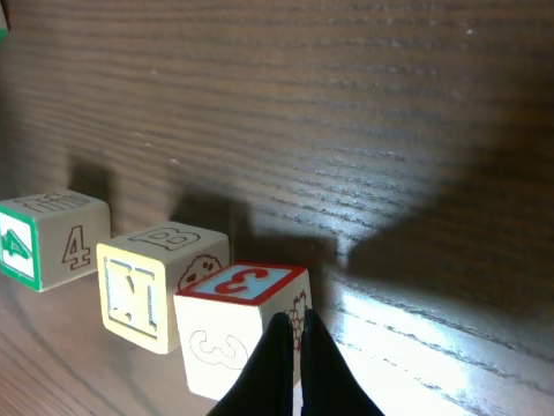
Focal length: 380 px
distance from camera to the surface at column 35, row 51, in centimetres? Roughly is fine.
17 centimetres

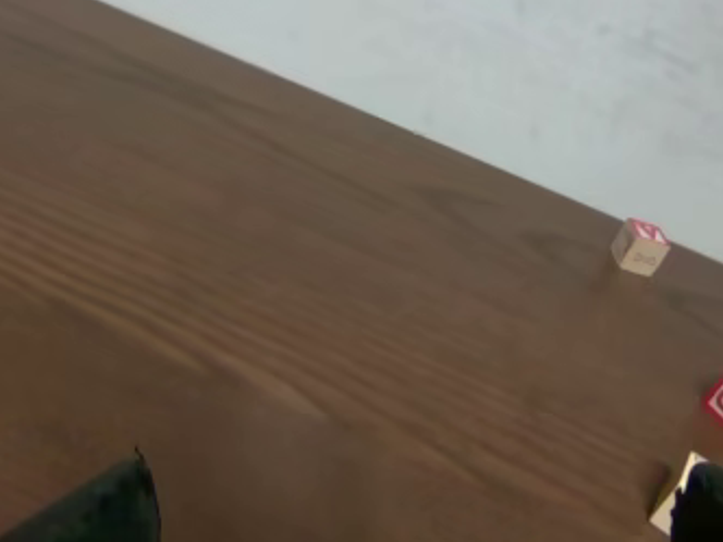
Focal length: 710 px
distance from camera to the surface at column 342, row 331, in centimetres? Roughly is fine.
37 centimetres

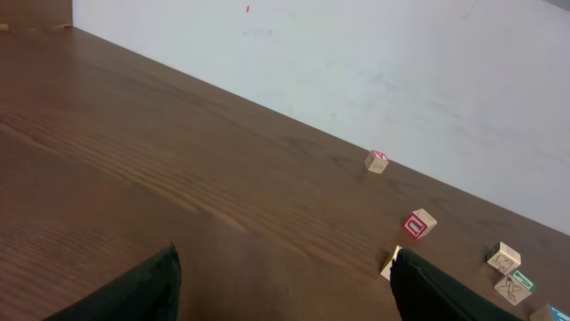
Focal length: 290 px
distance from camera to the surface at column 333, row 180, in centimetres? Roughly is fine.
47 centimetres

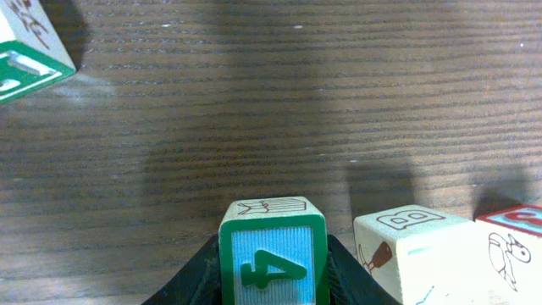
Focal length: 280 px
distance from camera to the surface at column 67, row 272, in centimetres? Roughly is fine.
10 centimetres

